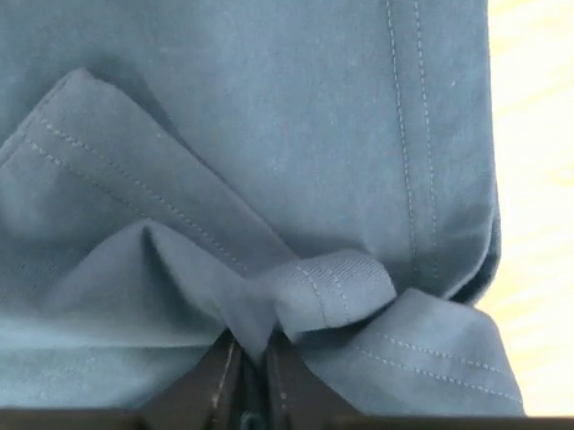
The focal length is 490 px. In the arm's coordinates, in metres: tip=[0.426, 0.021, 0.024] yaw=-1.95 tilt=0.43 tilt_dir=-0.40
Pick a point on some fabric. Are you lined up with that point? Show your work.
Fabric: pixel (272, 159)
Going straight down, the gripper lands at: (252, 342)
Error right in the picture ≈ 0.005 m
Error up in the picture ≈ 0.054 m
Picture right, in the arm's axes = (cos(yaw), sin(yaw)) = (cos(-1.95), sin(-1.95)) = (-0.370, -0.929)
Picture up, in the arm's axes = (-sin(yaw), cos(yaw)) = (0.929, -0.370)
Move = error right × picture right + error up × picture up = 0.005 × (-0.370, -0.929) + 0.054 × (0.929, -0.370) = (0.048, -0.025) m
Target = tip + move = (0.426, 0.021) + (0.048, -0.025) = (0.474, -0.004) m
Length of the move = √(0.048² + (-0.025)²) = 0.054 m
Lined up (within 0.02 m)? 0.054 ≥ 0.02, so no
